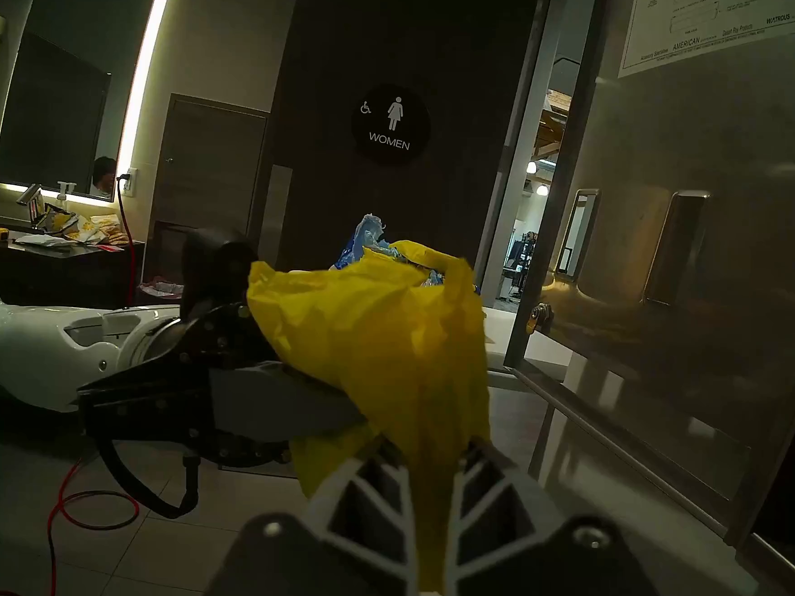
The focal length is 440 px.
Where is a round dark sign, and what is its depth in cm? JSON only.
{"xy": [391, 119], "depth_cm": 162.6}
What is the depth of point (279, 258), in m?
1.692
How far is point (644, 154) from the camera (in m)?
0.355
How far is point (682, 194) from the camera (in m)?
0.312
